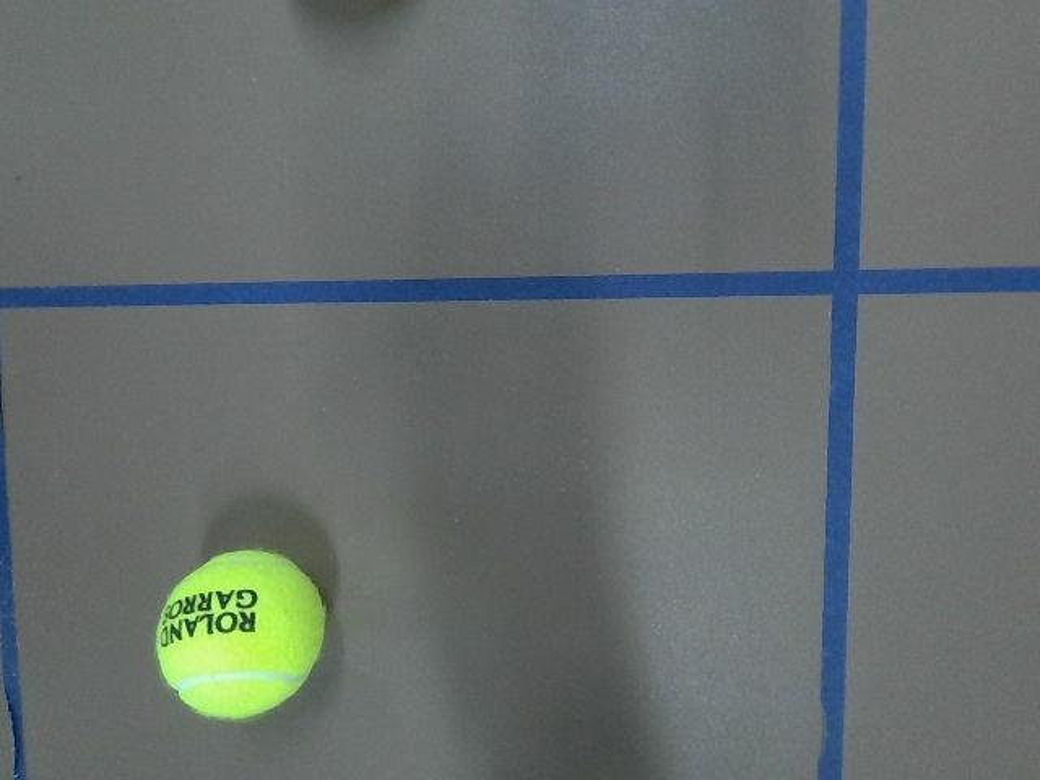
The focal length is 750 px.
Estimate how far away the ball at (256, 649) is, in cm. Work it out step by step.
Real size ≈ 6.6 cm
Edge pixels: (185, 578), (296, 689)
Apparent size = √((296 - 185)² + (689 - 578)²) = 157 px
Depth = focal length × real size / apparent size = 750 × 6.6 / 157 = 31.5 cm
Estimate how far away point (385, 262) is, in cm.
33.9
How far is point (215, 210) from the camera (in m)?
0.35
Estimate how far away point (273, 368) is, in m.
0.35
